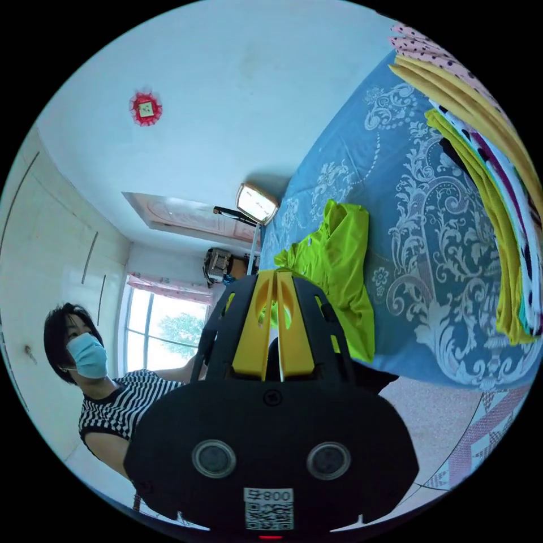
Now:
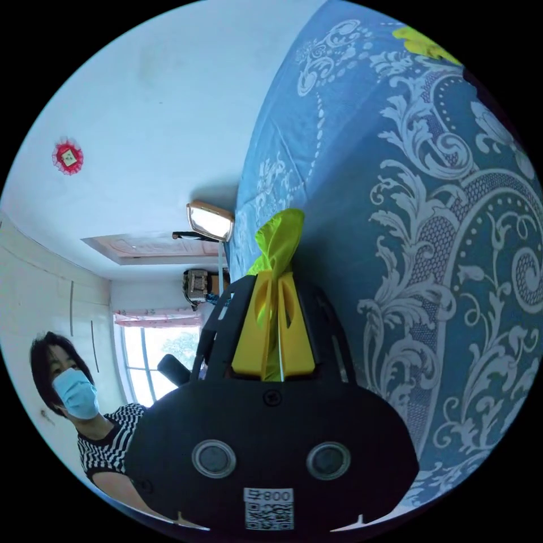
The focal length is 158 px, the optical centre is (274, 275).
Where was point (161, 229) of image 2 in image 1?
[205, 200]
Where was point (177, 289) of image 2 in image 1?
[197, 264]
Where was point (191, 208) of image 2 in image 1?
[244, 188]
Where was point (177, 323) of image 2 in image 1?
[188, 296]
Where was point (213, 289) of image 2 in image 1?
[232, 271]
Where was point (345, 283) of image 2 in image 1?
[382, 224]
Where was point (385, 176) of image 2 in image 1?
[403, 181]
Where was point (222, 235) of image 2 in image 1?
[261, 219]
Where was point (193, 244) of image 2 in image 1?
[227, 224]
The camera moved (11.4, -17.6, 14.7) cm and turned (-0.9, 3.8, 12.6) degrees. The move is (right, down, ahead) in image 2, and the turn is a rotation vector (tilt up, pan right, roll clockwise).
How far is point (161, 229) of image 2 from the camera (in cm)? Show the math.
Same point in image 1: (205, 200)
Lens distortion: too large to triangulate
Depth by eye ≈ 127.0 cm
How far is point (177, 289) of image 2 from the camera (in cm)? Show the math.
Same point in image 1: (197, 264)
Lens distortion: too large to triangulate
Depth by eye ≈ 309.4 cm
